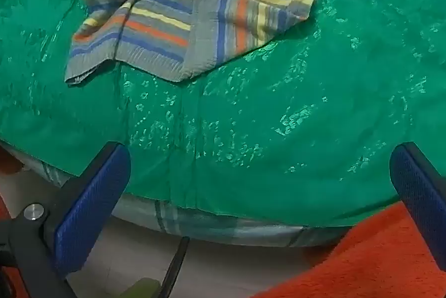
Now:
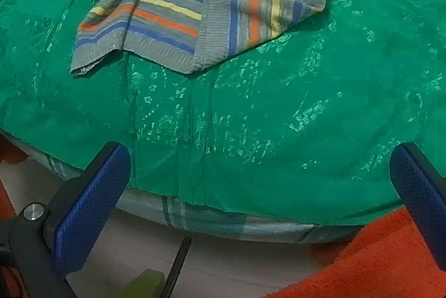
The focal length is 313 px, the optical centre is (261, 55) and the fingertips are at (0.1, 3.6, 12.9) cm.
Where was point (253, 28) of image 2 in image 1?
[240, 37]
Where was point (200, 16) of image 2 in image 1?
[189, 27]
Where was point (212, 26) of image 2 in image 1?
[201, 36]
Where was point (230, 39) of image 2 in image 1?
[218, 48]
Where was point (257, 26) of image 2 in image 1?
[244, 35]
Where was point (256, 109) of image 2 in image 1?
[243, 115]
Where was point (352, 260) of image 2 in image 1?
[340, 259]
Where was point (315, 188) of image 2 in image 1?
[304, 190]
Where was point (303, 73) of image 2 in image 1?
[289, 79]
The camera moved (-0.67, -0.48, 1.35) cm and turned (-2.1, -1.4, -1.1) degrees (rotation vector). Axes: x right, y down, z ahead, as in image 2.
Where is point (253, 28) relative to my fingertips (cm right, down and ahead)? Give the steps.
Same point in image 1: (240, 37)
Lens distortion: small
Corrected for the turn = (240, 37) rotated by (2.1, 1.4, 1.1) degrees = (248, 25)
Shift in x = 248 − 253 = -5 px, too small to triangulate
Depth by eye ≈ 37.4 cm
Right of the camera = (x − centre x) × depth ÷ focal length = (253 − 261) × 37.4 ÷ 313 = -1.0 cm
Down from the camera = (y − centre y) × depth ÷ focal length = (28 − 55) × 37.4 ÷ 313 = -3.2 cm
Offset = (right, down, depth) − fingertips = (-1.0, -3.2, 37.4) − (0.1, 3.6, 12.9) = (-1.1, -6.8, 24.5) cm
Would the fingertips close on that exact spot? no
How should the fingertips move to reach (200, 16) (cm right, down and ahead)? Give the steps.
Same point in image 1: (189, 27)
Lens distortion: small
Corrected for the turn = (189, 27) rotated by (2.1, 1.4, 1.1) degrees = (197, 14)
Shift in x = 197 − 200 = -3 px, too small to triangulate
Depth by eye ≈ 37.3 cm
Right of the camera ≈ -7.5 cm
Down from the camera ≈ -4.8 cm
Offset = (right, down, depth) − fingertips = (-7.5, -4.8, 37.3) − (0.1, 3.6, 12.9) = (-7.6, -8.4, 24.4) cm
Would the fingertips close on that exact spot? no
